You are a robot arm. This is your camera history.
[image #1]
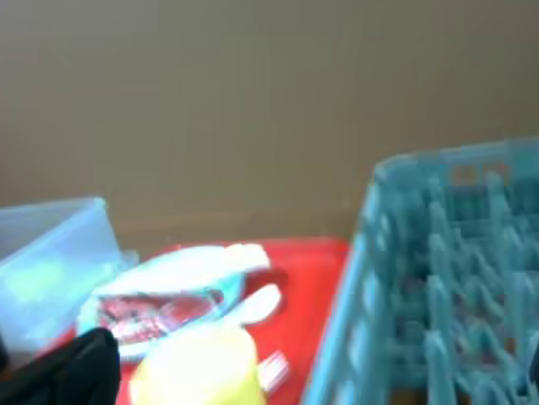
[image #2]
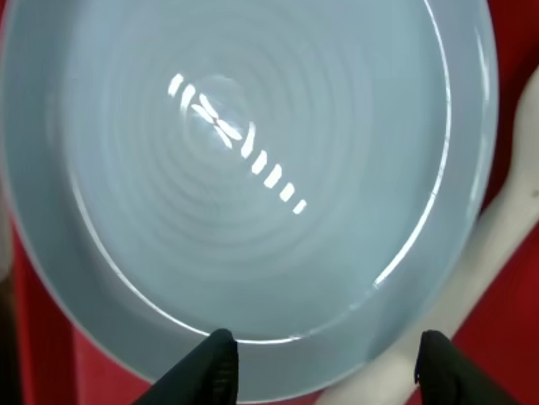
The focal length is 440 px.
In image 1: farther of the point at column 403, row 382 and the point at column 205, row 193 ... the point at column 205, row 193
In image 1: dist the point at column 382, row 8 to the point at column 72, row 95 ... 51 cm
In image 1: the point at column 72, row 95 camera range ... 75 cm
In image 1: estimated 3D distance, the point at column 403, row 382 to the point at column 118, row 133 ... 60 cm
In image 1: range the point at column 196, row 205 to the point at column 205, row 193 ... 3 cm
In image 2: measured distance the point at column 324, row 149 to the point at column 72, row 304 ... 12 cm
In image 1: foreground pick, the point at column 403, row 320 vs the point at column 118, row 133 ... the point at column 403, row 320
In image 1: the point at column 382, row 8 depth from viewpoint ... 52 cm
